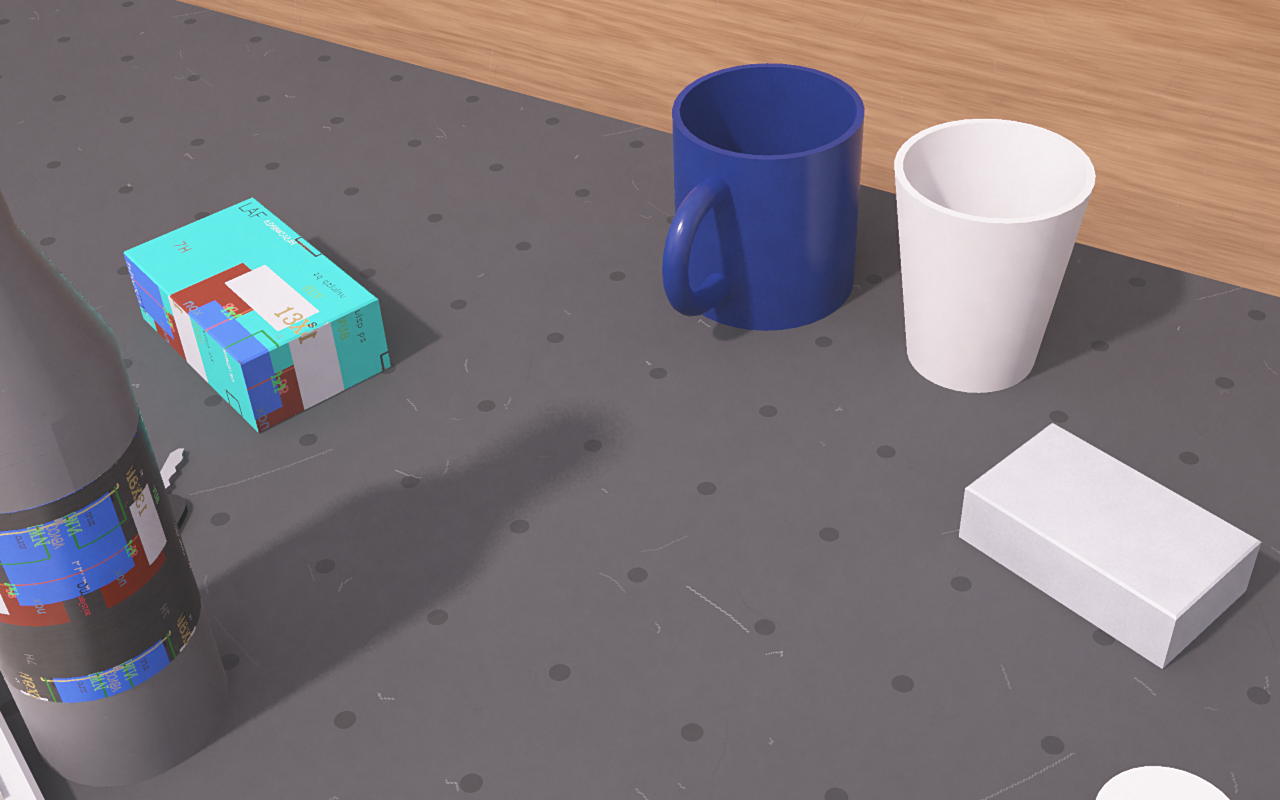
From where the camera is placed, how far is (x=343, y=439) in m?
0.582

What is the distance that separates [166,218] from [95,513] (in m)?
0.331

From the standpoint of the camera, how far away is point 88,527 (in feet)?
1.324

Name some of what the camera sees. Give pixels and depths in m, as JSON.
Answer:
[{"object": "box", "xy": [259, 312], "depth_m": 0.587}]

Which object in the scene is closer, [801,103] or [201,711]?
[201,711]

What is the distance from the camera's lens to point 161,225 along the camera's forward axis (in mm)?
701

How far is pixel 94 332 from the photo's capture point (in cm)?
39.4

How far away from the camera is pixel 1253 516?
0.532 meters

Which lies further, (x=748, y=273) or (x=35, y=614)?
(x=748, y=273)

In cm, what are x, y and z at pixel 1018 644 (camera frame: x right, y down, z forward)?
(12.1, 7.8, 49.3)

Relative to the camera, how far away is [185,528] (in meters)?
0.548

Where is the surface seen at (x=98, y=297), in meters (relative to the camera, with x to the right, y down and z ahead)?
(-0.232, -0.044, 0.659)

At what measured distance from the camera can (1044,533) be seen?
49.6 centimetres

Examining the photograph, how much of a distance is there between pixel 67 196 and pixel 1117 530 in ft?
1.641

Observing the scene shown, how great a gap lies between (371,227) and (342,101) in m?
0.121

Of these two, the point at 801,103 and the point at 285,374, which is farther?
the point at 801,103

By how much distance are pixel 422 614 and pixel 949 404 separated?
0.215 meters

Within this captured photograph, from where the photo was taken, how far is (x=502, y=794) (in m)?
0.456
